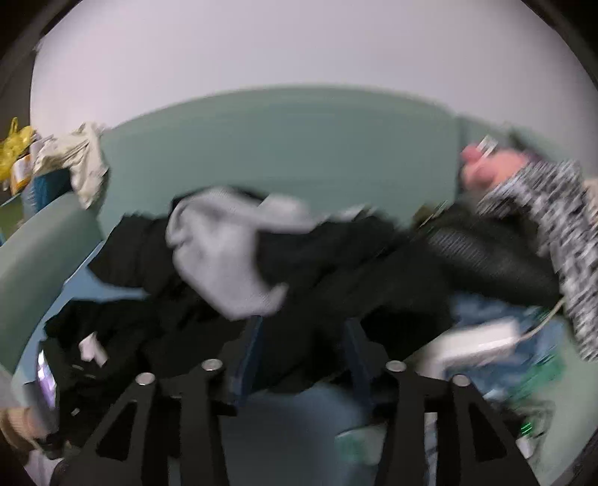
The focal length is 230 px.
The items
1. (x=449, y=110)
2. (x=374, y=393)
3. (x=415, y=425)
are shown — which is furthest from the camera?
(x=449, y=110)

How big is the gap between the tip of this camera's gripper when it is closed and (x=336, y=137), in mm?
509

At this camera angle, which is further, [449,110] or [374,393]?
[449,110]

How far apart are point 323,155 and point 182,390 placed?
1.857 feet

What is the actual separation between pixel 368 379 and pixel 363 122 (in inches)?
22.20

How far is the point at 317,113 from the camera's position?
480mm

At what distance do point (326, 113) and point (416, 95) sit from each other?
0.285 meters

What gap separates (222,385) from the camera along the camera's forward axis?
74 mm

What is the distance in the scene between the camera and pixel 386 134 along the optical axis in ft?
1.561

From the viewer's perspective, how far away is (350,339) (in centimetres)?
9.9

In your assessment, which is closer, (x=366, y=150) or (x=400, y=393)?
(x=400, y=393)

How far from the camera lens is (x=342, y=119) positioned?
478mm

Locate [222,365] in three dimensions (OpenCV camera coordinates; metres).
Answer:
(-0.031, 0.042, 0.082)

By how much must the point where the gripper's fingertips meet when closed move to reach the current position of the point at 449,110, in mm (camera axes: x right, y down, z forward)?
(437, -471, 332)

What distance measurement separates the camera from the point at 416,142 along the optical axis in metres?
0.471

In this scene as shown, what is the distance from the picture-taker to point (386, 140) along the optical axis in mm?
484

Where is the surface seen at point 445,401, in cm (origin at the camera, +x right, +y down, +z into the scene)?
(5.2, 5.1, 5.9)

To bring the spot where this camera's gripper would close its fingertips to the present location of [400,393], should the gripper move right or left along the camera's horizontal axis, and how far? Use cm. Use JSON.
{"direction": "right", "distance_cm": 3.2}

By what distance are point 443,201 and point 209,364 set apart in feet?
2.147

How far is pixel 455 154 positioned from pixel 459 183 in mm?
83

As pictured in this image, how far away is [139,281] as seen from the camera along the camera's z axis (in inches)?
8.64

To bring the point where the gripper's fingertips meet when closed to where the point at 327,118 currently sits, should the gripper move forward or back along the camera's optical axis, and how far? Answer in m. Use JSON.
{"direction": "forward", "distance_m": 0.353}

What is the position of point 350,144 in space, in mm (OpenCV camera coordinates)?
(124, -281, 506)

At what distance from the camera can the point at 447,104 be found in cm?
45.2

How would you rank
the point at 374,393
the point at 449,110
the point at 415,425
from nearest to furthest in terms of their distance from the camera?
the point at 415,425, the point at 374,393, the point at 449,110

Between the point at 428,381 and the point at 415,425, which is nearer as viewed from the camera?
the point at 415,425

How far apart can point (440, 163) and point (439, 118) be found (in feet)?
0.434
